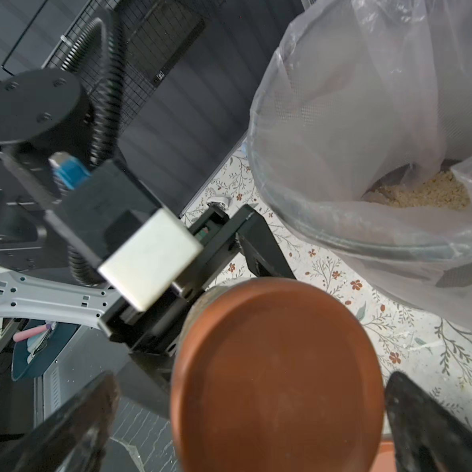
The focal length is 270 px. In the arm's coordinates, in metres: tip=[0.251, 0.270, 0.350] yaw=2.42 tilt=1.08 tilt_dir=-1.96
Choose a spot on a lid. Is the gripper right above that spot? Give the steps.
Lid: at (277, 389)
Where the gripper would land: (255, 387)
Offset right in the picture ≈ 0.010 m
Offset up in the picture ≈ -0.001 m
Picture right, in the arm's axes = (cos(yaw), sin(yaw)) = (cos(2.42), sin(2.42)) = (-0.751, 0.661)
Picture up, in the arm's axes = (-sin(yaw), cos(yaw)) = (-0.661, -0.751)
Move = offset right · picture right + offset up · picture up = 0.010 · (-0.751, 0.661) + (-0.001) · (-0.661, -0.751) = (-0.007, 0.007) m
Target = tip + move = (0.251, 0.270) + (-0.007, 0.007) = (0.244, 0.277) m
Distance to move = √((-0.007)² + 0.007²) = 0.010 m
Lined up (within 0.02 m)? 0.010 < 0.02, so yes
